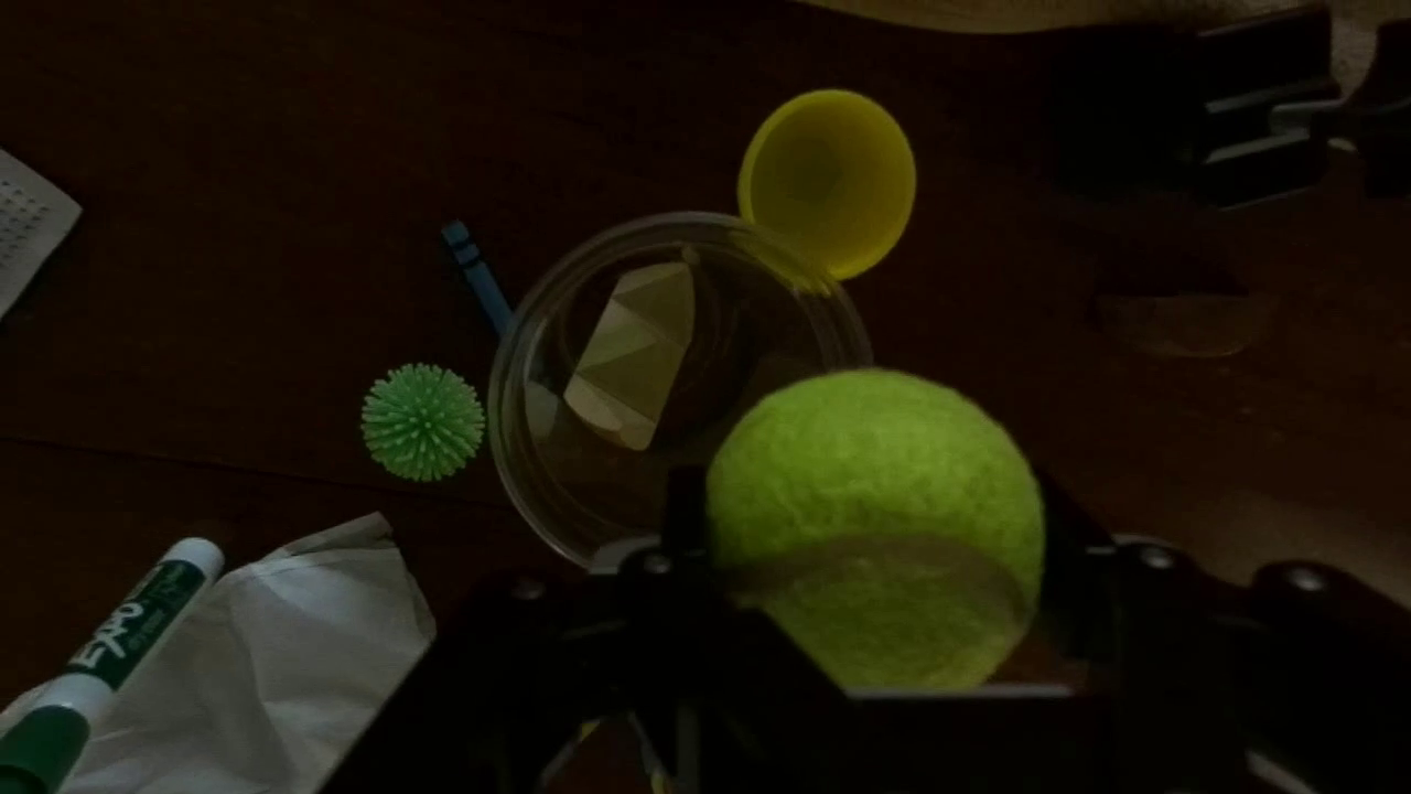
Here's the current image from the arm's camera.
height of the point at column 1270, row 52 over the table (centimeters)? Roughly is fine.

6 centimetres

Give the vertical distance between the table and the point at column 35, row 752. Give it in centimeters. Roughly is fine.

11 centimetres

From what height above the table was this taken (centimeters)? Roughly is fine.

29 centimetres

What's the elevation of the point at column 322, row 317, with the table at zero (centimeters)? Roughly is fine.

0 centimetres

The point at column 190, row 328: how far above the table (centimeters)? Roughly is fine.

0 centimetres

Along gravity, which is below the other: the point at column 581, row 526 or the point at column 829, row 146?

the point at column 829, row 146

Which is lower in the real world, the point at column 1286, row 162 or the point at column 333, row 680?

the point at column 333, row 680

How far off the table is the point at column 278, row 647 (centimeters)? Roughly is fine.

2 centimetres

